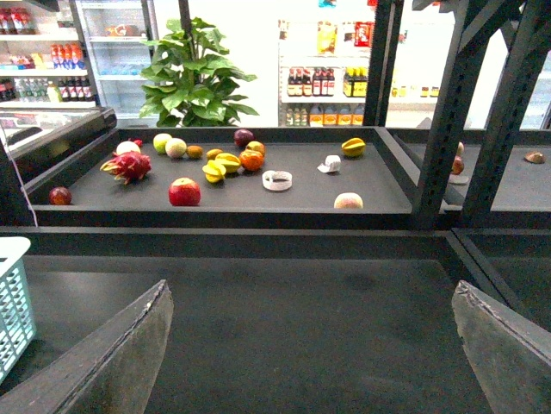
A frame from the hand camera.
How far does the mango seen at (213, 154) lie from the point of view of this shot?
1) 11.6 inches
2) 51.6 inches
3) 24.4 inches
2
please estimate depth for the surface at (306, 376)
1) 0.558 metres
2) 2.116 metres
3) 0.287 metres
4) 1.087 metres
1
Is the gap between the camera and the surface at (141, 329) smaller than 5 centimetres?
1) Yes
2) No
2
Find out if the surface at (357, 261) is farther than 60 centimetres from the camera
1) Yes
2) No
1
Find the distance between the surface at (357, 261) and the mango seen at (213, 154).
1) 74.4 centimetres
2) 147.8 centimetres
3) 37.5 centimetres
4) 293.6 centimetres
1
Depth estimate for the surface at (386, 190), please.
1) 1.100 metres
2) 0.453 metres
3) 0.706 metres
1
